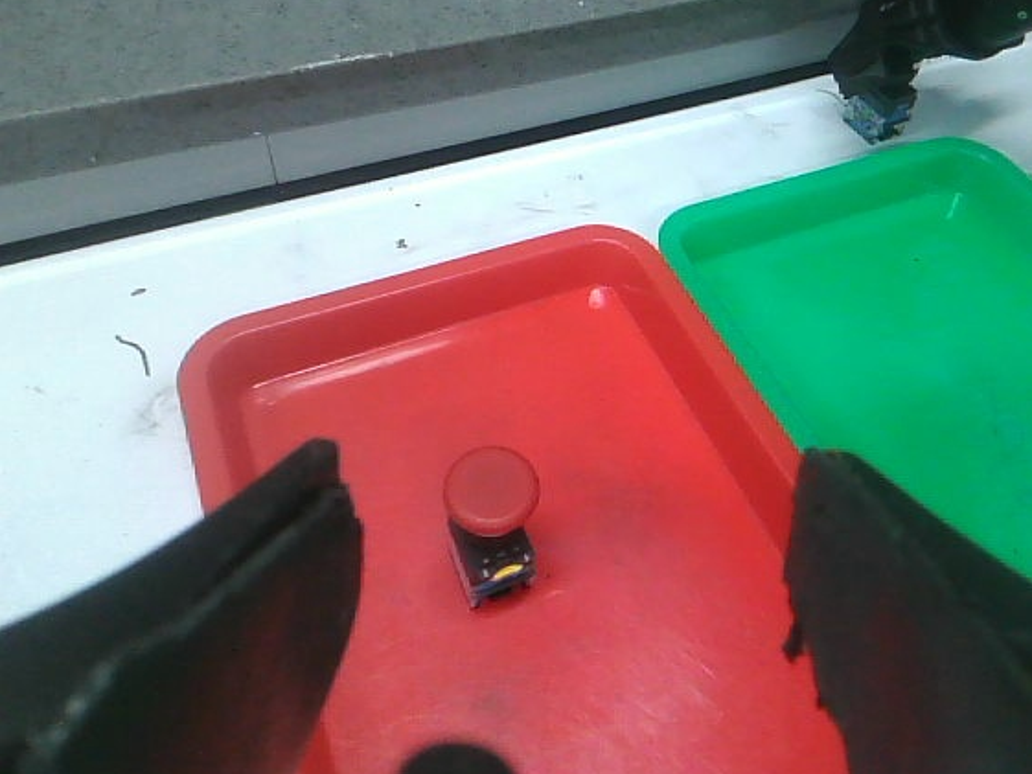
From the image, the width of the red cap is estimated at 3.7 centimetres.
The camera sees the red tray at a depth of 50.1 centimetres.
